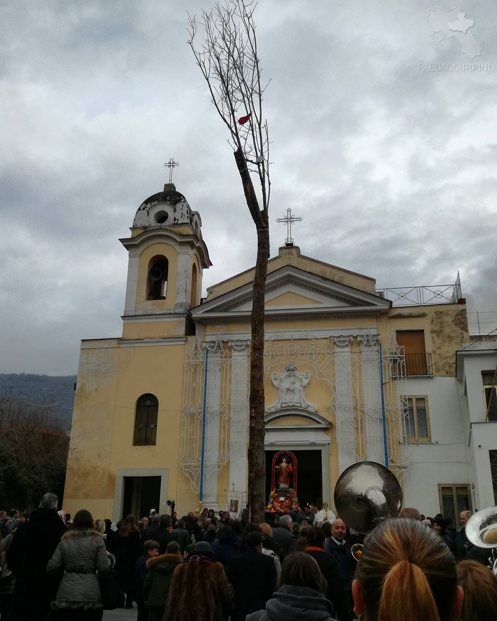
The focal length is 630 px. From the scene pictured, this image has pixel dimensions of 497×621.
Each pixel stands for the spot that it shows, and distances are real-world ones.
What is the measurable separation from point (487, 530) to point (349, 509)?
2.80m

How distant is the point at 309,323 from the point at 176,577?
2005 cm

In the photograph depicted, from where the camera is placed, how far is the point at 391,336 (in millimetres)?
24859

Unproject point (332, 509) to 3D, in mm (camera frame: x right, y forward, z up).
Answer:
(2926, 22094, -6989)

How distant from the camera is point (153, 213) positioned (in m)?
28.8

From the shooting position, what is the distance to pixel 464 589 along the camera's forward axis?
3.06 metres

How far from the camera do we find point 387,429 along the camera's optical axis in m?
23.6

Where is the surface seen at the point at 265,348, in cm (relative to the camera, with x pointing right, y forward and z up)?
(68, 2559, -156)

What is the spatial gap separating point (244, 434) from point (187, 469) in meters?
2.57

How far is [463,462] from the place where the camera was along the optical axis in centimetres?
2291

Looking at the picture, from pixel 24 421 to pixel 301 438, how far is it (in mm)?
33767

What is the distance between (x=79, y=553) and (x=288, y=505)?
53.7ft

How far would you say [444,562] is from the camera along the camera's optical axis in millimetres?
2211

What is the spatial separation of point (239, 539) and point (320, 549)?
1972mm

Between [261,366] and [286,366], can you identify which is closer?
[261,366]

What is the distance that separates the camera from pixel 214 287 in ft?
89.6

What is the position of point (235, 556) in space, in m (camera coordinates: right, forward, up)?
(-0.14, 6.76, -2.64)

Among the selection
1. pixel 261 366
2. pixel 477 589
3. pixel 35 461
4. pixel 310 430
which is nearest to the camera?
pixel 477 589

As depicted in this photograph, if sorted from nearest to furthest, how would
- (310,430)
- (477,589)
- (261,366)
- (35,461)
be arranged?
(477,589), (261,366), (310,430), (35,461)

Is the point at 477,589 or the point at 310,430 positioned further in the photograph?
the point at 310,430

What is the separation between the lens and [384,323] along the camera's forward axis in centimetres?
2520

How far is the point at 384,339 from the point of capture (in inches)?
983

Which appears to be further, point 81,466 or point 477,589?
point 81,466
